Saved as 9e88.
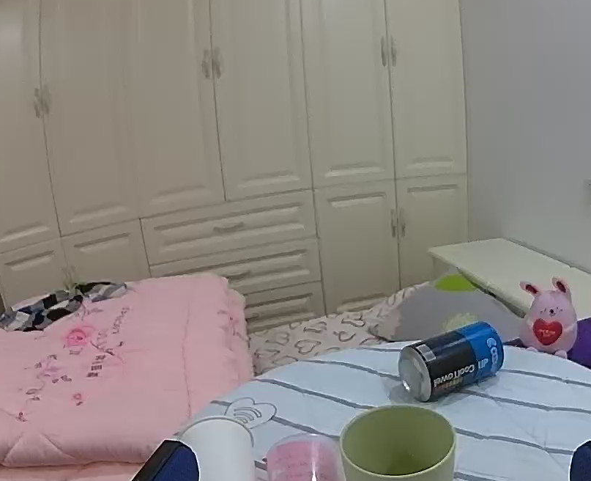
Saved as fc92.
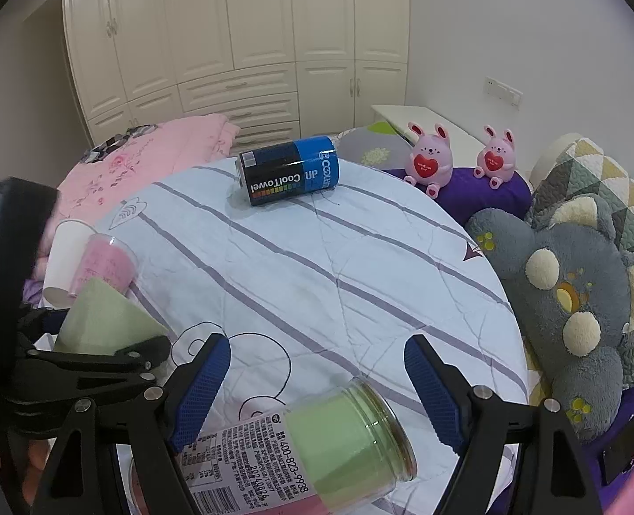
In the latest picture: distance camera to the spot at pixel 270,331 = 0.20 m
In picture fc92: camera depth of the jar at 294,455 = 0.09 m
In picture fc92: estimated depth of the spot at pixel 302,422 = 0.10 m
